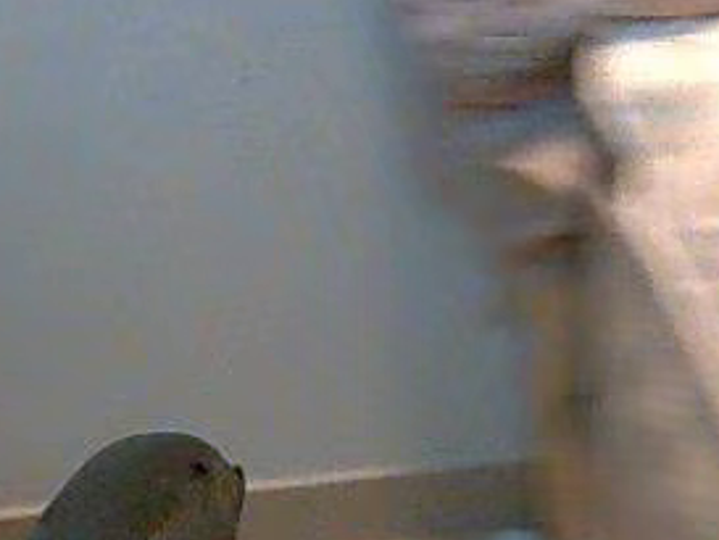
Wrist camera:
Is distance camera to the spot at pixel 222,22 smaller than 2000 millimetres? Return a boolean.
true
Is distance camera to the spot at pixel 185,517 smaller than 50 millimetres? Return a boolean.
false
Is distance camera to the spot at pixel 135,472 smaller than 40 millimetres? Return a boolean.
false
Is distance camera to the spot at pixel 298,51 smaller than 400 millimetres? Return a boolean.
false
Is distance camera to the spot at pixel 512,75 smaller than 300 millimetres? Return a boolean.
false
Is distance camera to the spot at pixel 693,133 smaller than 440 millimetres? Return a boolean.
false
